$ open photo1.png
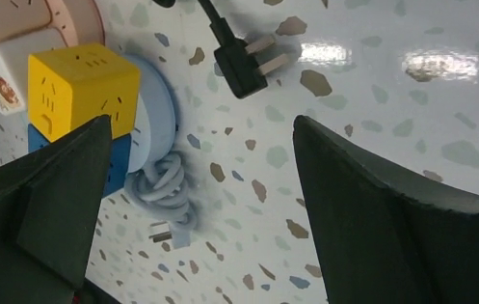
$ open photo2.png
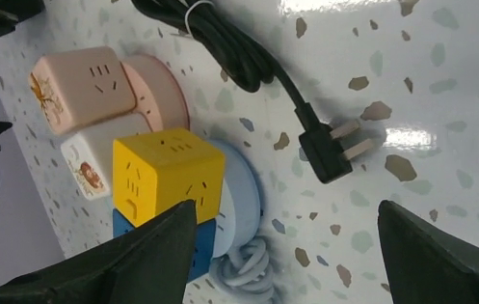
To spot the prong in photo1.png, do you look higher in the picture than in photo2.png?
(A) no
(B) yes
B
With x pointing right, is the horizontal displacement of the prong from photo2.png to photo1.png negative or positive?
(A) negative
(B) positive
A
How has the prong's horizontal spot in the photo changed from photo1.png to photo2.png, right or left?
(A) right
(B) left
A
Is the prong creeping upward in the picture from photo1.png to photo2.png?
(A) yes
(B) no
B
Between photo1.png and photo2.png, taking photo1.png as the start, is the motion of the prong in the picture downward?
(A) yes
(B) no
A
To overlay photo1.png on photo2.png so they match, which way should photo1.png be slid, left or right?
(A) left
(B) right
B
